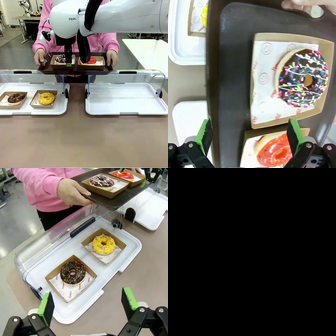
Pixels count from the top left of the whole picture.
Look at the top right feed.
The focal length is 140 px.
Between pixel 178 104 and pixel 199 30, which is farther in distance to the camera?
pixel 178 104

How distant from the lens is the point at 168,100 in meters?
0.36

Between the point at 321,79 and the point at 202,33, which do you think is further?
the point at 202,33

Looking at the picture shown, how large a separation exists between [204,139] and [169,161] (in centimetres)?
4.0

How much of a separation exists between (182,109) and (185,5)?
28.5 centimetres

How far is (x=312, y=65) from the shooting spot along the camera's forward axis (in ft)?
0.61

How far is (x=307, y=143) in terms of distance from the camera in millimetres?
94

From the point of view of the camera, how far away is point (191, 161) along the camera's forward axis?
8.8 cm

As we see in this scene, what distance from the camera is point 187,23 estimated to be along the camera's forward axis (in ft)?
0.98

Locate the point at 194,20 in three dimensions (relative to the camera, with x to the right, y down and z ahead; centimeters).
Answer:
(-14.6, -16.2, 30.3)

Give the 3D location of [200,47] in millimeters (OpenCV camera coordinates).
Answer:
(-133, -97, 335)

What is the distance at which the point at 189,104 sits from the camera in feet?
1.18

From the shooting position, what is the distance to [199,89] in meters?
0.38

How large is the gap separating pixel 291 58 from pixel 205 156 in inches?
6.07

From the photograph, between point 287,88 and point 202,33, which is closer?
point 287,88

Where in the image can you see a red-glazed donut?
[275,154]

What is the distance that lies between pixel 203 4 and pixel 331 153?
1.242 ft

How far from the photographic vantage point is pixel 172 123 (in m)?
0.38
